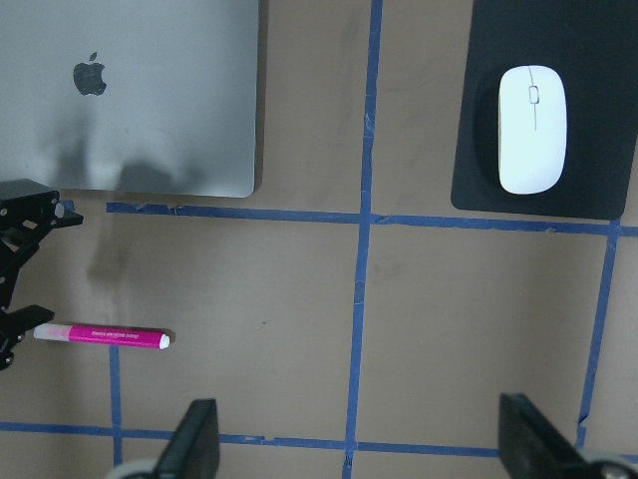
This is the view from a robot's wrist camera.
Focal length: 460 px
Width-wise, the mouse near [532, 107] comes in at 5.9cm.
From the lens, the mouse near [532, 107] is about 40.0cm away.
The longest measurement of the mouse near [532, 107] is around 11.2cm.
